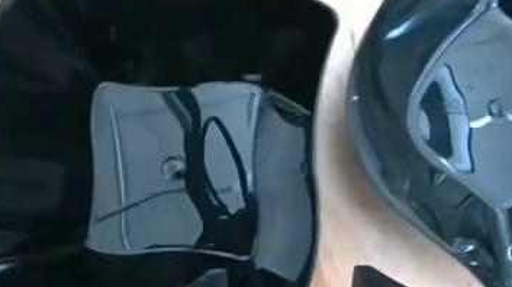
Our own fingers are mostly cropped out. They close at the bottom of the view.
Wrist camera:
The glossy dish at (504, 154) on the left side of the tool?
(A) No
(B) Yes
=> (A) No
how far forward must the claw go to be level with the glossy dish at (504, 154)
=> 1.3 centimetres
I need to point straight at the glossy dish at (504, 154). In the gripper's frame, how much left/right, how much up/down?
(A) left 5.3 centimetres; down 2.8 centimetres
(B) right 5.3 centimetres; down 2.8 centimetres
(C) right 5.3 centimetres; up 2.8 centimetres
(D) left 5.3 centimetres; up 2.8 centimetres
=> (C) right 5.3 centimetres; up 2.8 centimetres
